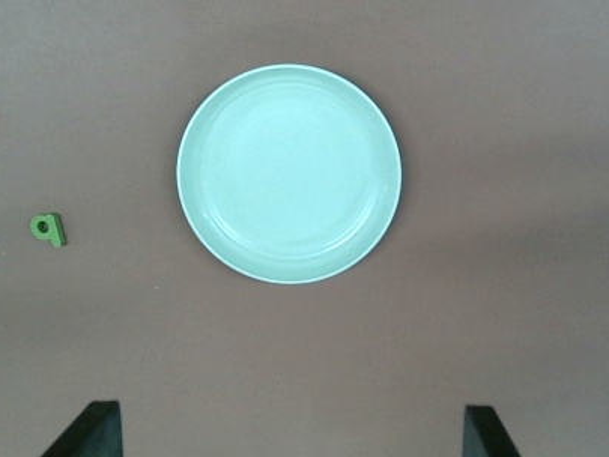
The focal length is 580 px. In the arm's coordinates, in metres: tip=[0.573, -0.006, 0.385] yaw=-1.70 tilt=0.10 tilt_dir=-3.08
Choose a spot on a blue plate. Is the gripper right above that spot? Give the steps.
Blue plate: at (290, 170)
Where the gripper would land: (311, 181)
Error right in the picture ≈ -0.019 m
Error up in the picture ≈ 0.011 m
Picture right, in the arm's axes = (cos(yaw), sin(yaw)) = (cos(-1.70), sin(-1.70)) = (-0.129, -0.992)
Picture up, in the arm's axes = (-sin(yaw), cos(yaw)) = (0.992, -0.129)
Move = error right · picture right + error up · picture up = -0.019 · (-0.129, -0.992) + 0.011 · (0.992, -0.129) = (0.013, 0.017) m
Target = tip + move = (0.573, -0.006) + (0.013, 0.017) = (0.586, 0.011) m
Length of the move = √(0.013² + 0.017²) = 0.021 m
Lined up (within 0.02 m)? 0.021 ≥ 0.02, so no
